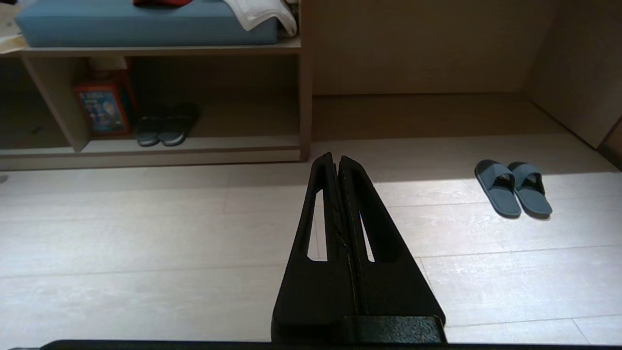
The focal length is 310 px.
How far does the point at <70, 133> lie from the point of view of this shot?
about 41.5in
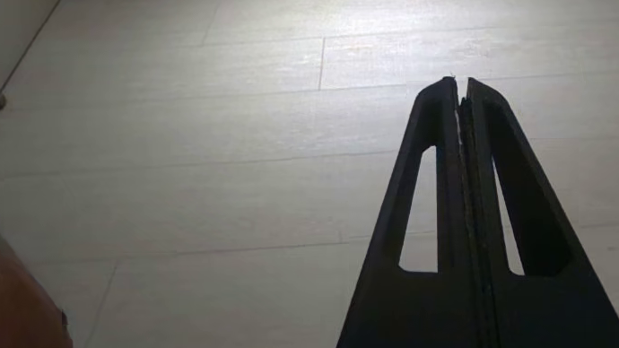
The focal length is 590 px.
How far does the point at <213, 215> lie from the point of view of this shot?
about 40.7in
